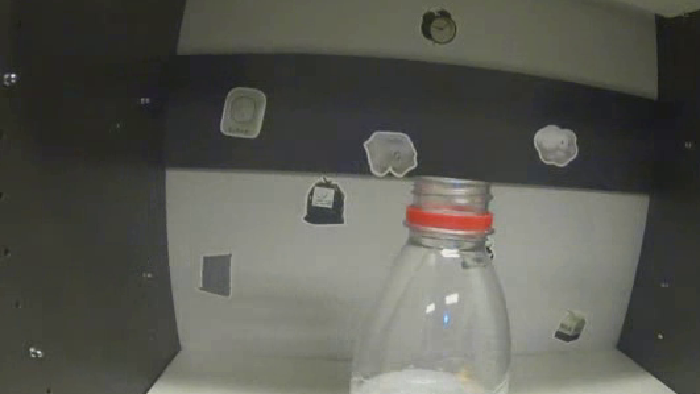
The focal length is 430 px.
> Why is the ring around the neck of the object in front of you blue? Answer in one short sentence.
The ring around the neck is actually red, not blue.
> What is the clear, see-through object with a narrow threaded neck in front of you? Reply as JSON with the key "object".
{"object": "bottle"}
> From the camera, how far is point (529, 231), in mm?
Approx. 378 millimetres
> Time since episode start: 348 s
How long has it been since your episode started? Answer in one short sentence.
It has been 348 seconds since the episode started.
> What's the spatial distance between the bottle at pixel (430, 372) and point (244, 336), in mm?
Approx. 310 millimetres
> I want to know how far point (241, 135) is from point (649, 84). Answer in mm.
Approx. 422 millimetres
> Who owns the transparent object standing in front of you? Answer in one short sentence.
I can't tell who owns it from the photo.
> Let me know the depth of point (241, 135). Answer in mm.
Approx. 363 millimetres
